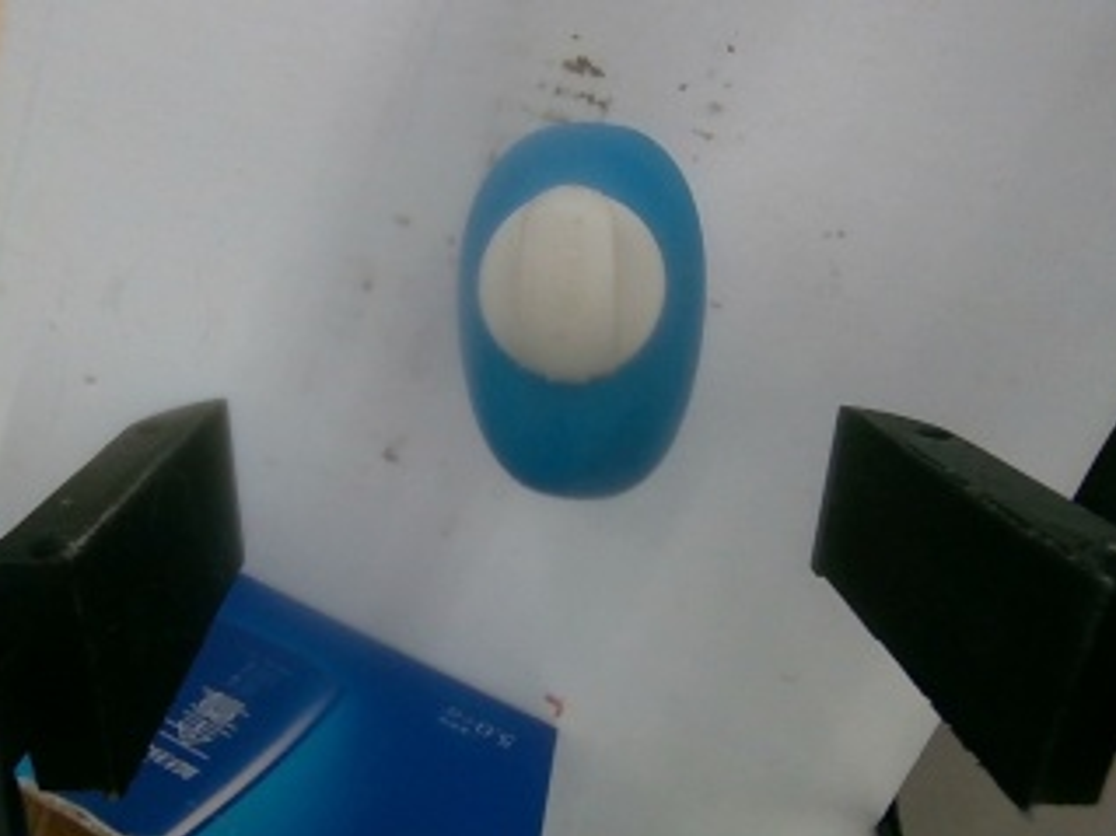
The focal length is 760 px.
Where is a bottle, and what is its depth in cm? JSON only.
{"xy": [582, 309], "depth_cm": 12.8}
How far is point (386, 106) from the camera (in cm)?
32.1
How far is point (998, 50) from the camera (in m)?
0.27
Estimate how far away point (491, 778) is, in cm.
29.4
